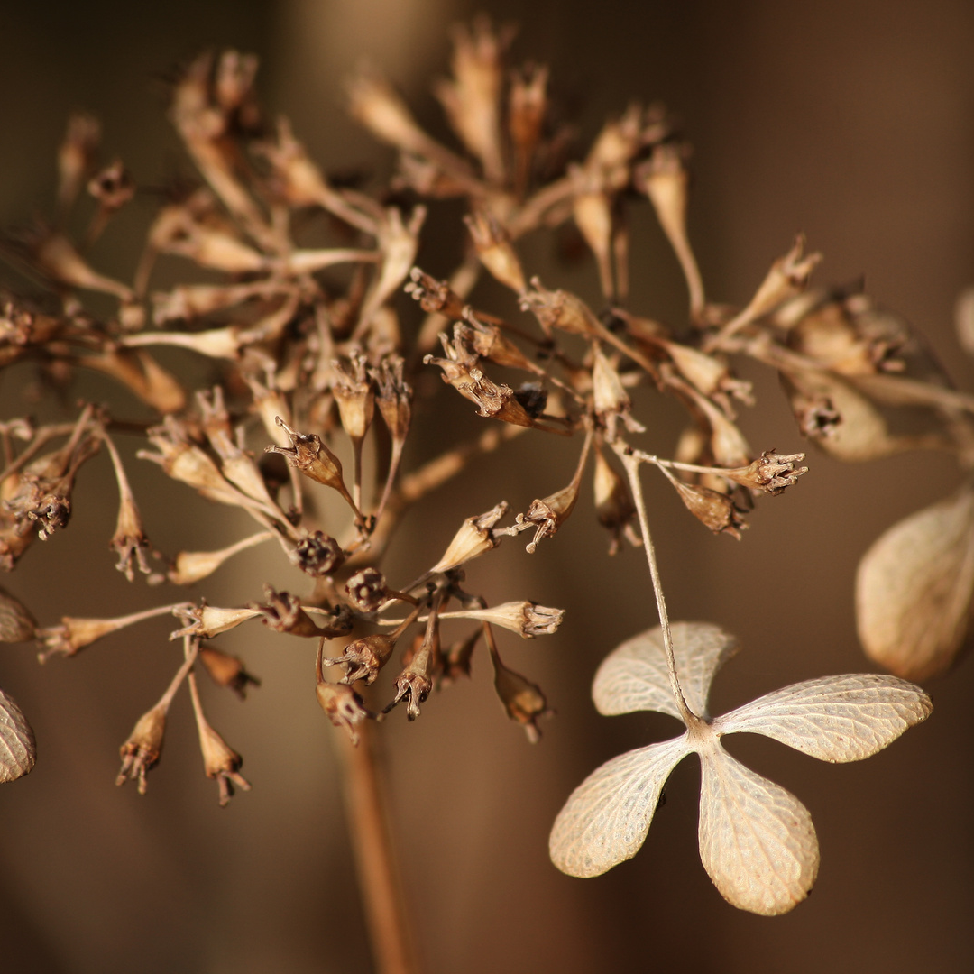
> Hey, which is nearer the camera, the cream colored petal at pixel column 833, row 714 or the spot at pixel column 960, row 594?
The cream colored petal at pixel column 833, row 714 is nearer the lens.
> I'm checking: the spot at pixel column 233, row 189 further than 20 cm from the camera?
No.
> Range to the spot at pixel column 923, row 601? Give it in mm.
It's 87 mm away.
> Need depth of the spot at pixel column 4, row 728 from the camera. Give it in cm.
The camera is 6.8 cm from the spot at pixel column 4, row 728.
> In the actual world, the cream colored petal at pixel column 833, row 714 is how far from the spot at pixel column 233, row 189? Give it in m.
Best guess: 0.067 m.
